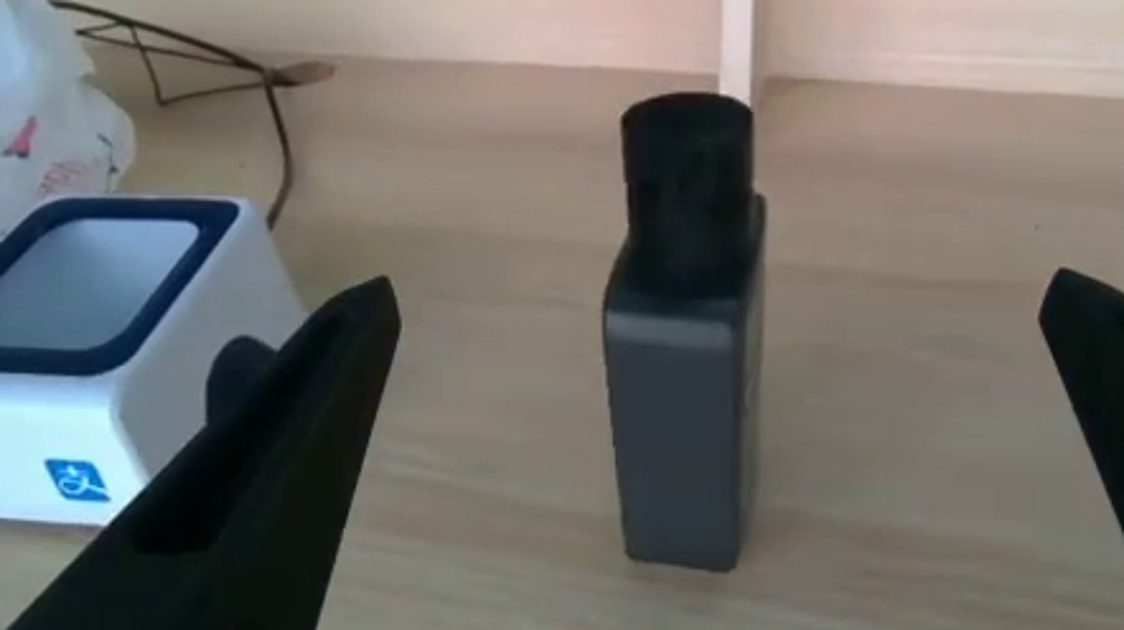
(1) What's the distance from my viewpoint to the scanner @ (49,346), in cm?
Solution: It's 26.5 centimeters away.
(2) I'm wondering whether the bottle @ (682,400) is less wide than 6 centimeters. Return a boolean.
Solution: true
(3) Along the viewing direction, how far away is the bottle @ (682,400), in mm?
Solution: Roughly 212 millimeters.
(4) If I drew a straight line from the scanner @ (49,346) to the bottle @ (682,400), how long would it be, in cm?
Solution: Roughly 21.0 centimeters.
